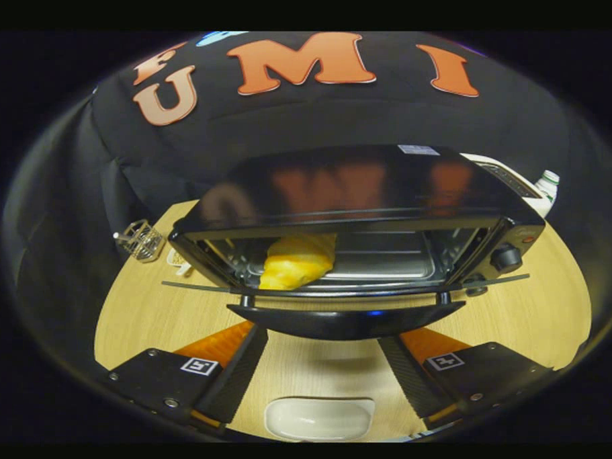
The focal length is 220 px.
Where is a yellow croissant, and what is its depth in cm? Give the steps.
Pixel: (299, 261)
Endpoints: (265, 262), (333, 262)
Apparent size = 333 − 265 = 68 px
Actual size ≈ 8.3 cm
Depth = focal length × actual size / apparent size = 220 × 8.3 / 68 = 26.9 cm
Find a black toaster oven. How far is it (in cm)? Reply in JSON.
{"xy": [475, 232], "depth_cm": 17.5}
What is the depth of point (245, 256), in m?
0.295
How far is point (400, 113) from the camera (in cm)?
42.7
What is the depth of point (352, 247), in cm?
32.3
